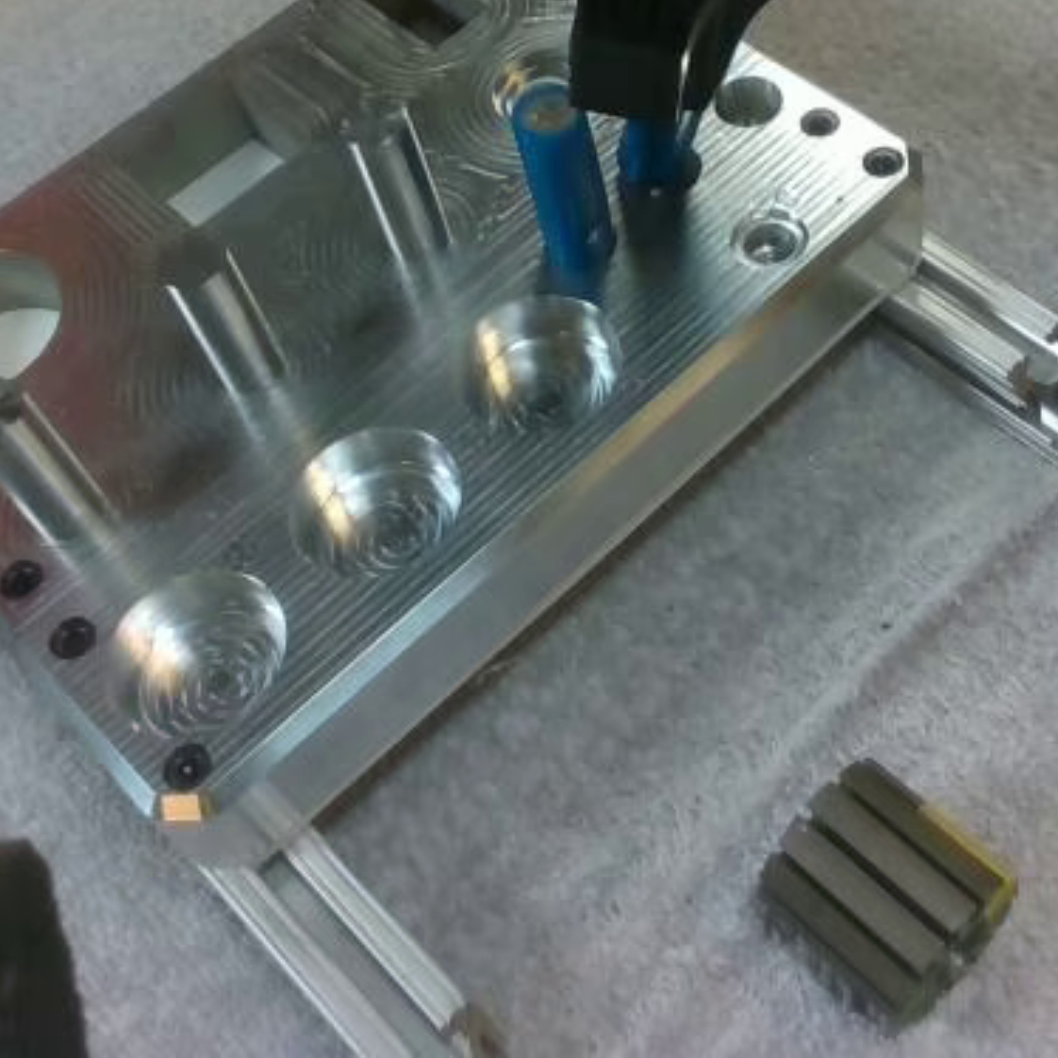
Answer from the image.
How far away does the blue cylinder at 550,125 sit from the point where this was shot, in inches? Leave out the unit.
15.1

Give your best guess for how wide the blue cylinder at 550,125 is. Answer in inches. Leave out the unit.
0.6

Guess the length of the blue cylinder at 550,125. Answer in inches. Leave out the unit.
1.9

